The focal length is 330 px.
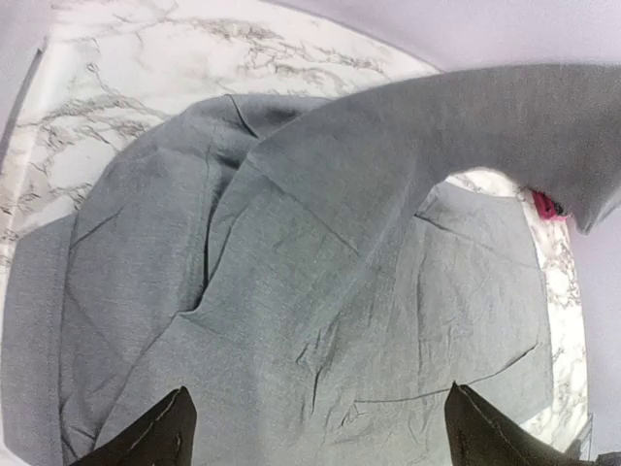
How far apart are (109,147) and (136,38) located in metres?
0.122

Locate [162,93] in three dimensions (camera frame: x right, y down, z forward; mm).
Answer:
(-129, -122, 234)

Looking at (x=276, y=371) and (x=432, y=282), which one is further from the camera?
(x=432, y=282)

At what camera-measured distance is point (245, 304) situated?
21.4cm

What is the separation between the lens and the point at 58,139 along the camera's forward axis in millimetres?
185

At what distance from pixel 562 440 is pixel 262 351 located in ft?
1.981

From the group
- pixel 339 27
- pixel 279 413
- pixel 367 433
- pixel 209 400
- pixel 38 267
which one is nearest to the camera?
pixel 38 267

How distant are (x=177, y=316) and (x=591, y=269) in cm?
79.4

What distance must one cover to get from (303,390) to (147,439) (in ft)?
0.591

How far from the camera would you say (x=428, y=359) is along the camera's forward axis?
294 mm

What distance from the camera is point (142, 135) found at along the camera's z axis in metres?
0.212

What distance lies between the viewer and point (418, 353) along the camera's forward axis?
0.949 feet

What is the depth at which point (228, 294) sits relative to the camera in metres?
0.205

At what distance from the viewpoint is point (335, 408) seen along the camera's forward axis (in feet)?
0.775

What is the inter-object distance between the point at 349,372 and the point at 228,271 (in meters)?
0.130

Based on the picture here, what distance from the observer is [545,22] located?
364mm

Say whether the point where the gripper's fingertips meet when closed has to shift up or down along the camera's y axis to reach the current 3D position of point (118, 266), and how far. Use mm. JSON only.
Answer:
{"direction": "up", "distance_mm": 36}

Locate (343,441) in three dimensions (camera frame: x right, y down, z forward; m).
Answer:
(0.022, 0.163, 0.231)

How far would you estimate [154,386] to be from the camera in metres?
0.166

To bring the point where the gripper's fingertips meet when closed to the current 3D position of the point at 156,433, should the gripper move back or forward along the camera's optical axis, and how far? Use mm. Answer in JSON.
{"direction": "back", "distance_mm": 24}

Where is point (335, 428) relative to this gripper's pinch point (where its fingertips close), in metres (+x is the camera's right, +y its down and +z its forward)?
(0.014, 0.097, 0.138)

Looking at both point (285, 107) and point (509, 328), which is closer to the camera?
point (285, 107)

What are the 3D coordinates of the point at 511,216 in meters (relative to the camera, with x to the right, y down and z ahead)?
(0.305, -0.035, 0.450)

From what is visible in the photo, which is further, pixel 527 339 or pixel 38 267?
pixel 527 339

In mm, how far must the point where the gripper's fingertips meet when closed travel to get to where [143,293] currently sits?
137

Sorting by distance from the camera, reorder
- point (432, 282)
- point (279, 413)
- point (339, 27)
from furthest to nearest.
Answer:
1. point (339, 27)
2. point (432, 282)
3. point (279, 413)

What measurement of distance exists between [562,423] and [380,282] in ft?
1.665
